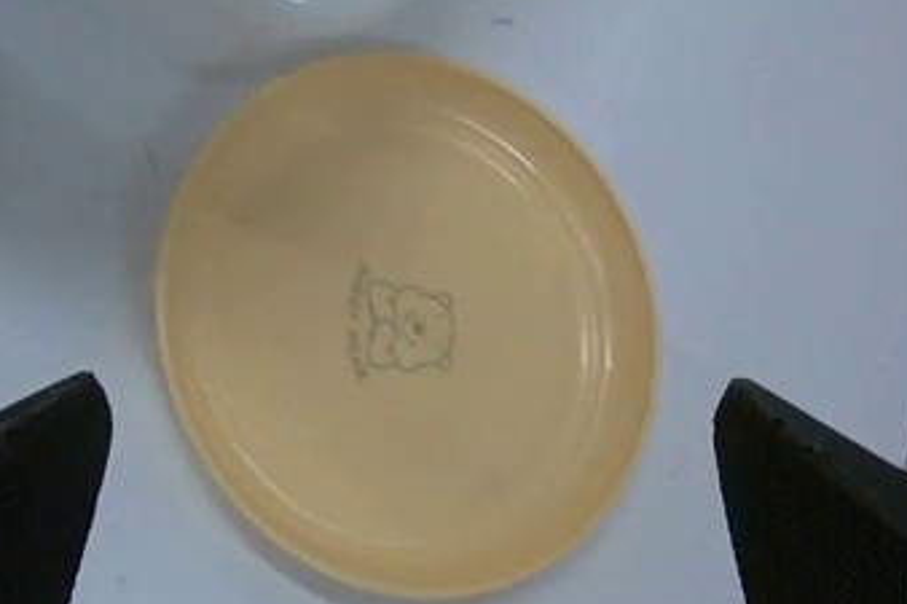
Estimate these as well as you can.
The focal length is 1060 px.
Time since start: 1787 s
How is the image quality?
The image is soft and slightly blurry, with dull, cool lighting.

Tell me which way, left or right, the TCP should go for the round plate located at (406, 320).
left

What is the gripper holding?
Nothing, it's open

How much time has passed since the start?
1787 s

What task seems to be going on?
Possibly picking up a plate

